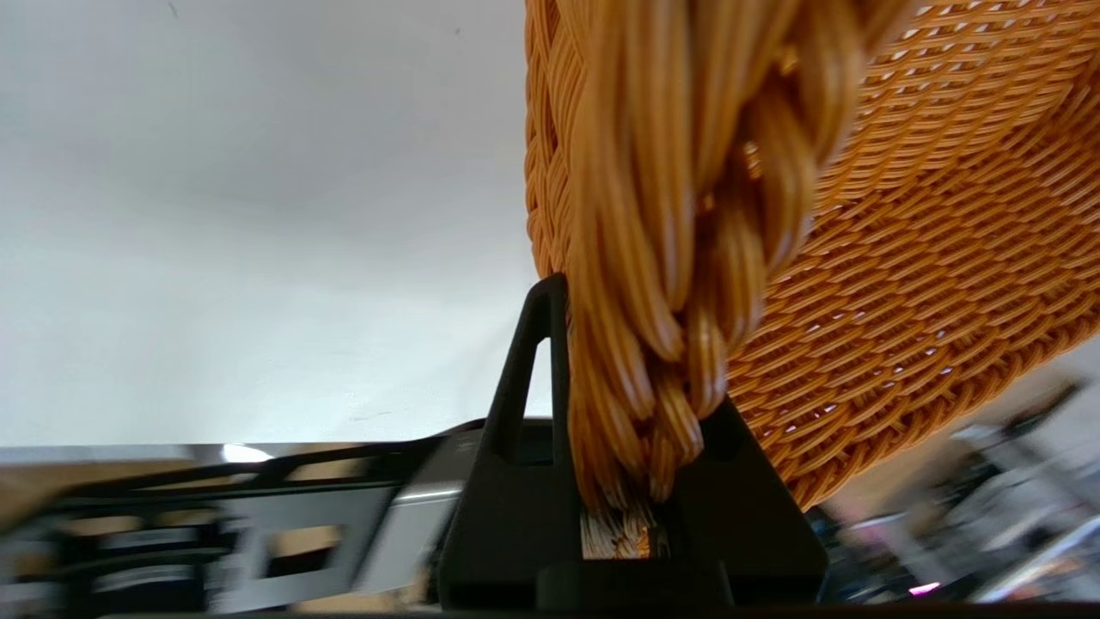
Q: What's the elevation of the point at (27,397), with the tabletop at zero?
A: About 0.000 meters
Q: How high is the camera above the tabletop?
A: About 0.255 meters
